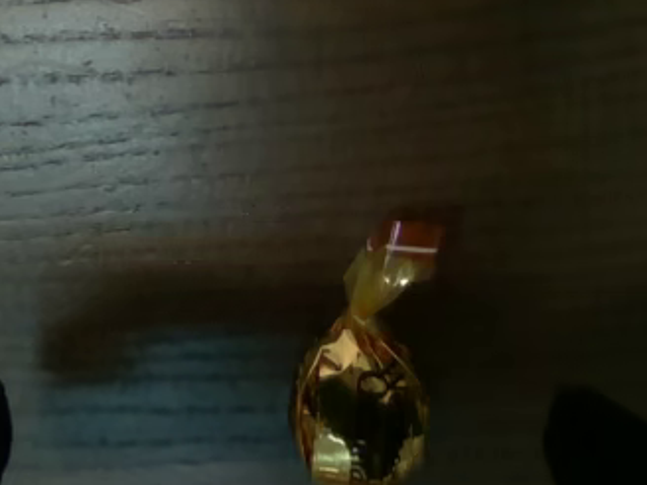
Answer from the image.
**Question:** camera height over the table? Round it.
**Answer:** roughly 0.10 meters

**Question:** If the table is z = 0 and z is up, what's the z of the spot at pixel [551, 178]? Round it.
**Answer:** roughly 0.00 meters

